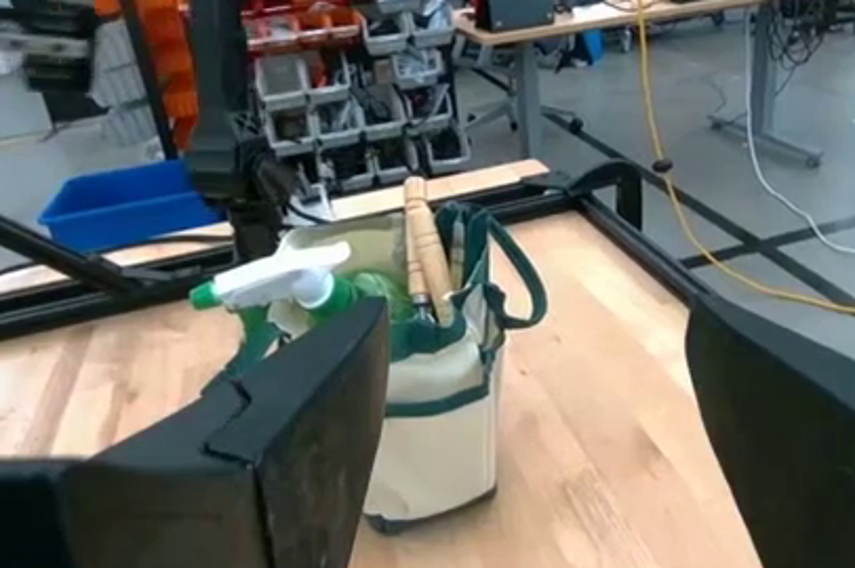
<question>Would the gripper have to move left or right to meet the wooden handle at (420, 230)? Reply in plain English.</question>
<answer>Left, that's it.</answer>
<question>The wooden handle at (420, 230) — how far ahead of the fingertips along the approach axis (inches)? Reply in plain English.</question>
<answer>It's 13.7 inches.</answer>
